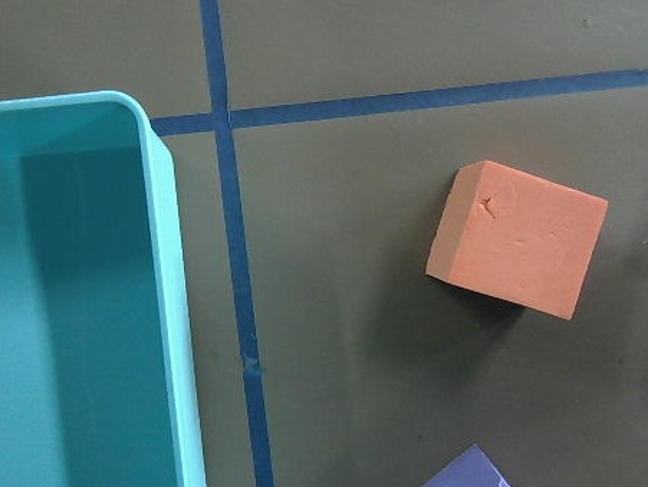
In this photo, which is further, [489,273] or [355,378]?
[355,378]

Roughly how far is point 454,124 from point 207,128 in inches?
5.33

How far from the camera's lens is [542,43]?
36.8cm

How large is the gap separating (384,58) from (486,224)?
0.375 feet

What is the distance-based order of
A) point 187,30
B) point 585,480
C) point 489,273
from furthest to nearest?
point 585,480
point 187,30
point 489,273

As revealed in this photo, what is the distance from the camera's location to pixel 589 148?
1.223 feet

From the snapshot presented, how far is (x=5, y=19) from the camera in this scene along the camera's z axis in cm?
35.2

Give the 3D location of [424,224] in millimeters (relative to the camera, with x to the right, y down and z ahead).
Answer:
(56, -10, 370)

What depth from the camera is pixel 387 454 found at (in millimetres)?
375

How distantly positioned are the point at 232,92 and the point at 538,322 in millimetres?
212

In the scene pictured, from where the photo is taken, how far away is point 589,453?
1.253ft

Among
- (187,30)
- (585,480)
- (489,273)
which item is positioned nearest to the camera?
(489,273)

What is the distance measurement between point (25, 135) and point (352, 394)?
0.214 metres

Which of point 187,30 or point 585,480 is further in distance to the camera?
point 585,480

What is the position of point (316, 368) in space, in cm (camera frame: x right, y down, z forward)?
(-0.4, 6.9, 37.1)

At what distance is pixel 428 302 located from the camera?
372mm

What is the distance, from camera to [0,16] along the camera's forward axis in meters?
0.352

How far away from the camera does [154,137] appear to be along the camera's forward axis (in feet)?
0.969

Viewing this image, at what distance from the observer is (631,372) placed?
381 mm

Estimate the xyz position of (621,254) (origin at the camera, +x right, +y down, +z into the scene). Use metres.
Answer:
(0.168, 0.006, 0.377)

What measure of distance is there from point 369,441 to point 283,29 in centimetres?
23.2

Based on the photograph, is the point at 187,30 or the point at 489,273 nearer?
the point at 489,273

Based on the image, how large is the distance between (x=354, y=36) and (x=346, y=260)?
0.123 meters
